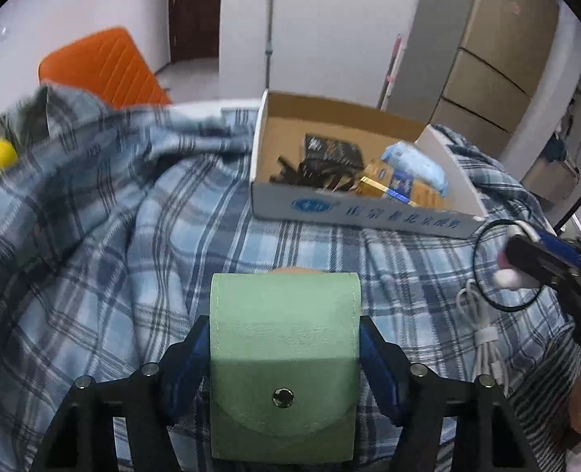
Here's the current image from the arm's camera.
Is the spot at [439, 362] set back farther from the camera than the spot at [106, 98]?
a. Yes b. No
b

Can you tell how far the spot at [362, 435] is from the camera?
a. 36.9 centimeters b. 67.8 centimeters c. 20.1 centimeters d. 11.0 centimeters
d

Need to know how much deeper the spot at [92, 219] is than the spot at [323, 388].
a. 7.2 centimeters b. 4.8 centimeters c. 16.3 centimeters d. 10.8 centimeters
a

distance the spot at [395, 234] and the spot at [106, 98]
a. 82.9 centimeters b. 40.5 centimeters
a

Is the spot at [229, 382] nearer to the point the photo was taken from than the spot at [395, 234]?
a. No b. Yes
b

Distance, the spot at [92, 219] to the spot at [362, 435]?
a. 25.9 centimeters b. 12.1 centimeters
a

